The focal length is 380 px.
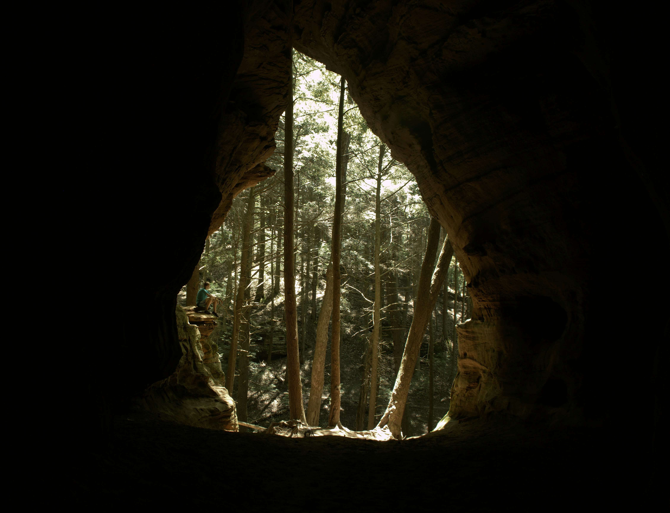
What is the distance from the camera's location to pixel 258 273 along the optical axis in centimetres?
2619

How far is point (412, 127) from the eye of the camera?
25.8ft

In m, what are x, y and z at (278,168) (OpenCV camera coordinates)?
(-2.69, -4.14, 17.81)

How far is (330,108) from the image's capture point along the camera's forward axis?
16.5 metres

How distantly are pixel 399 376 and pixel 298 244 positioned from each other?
23.2 feet

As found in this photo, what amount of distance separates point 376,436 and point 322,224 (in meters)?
11.0

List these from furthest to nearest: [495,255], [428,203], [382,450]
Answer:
[428,203] → [495,255] → [382,450]

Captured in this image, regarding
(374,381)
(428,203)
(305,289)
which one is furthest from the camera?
(305,289)

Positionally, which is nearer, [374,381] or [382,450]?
[382,450]

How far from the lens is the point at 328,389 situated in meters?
22.6

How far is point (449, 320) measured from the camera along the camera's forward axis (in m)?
28.1

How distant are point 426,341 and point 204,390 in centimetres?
2016

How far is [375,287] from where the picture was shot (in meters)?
15.6

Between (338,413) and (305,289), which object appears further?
(305,289)

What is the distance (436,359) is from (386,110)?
64.7 feet

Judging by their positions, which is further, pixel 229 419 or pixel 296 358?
pixel 296 358

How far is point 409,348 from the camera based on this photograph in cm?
1057

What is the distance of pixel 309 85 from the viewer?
13883mm

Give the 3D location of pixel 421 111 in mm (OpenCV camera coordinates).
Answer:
(1711, -2867, 7469)

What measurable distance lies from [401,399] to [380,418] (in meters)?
8.98

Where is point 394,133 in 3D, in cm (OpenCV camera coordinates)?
(130, -267, 819)

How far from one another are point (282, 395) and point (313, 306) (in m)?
6.42

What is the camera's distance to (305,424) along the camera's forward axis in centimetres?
1047
